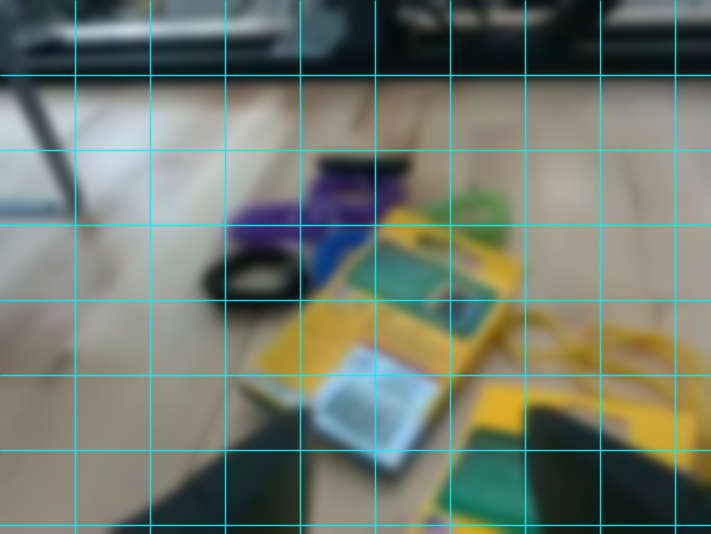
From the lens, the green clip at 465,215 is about 12.9 inches away.
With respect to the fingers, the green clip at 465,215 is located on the right.
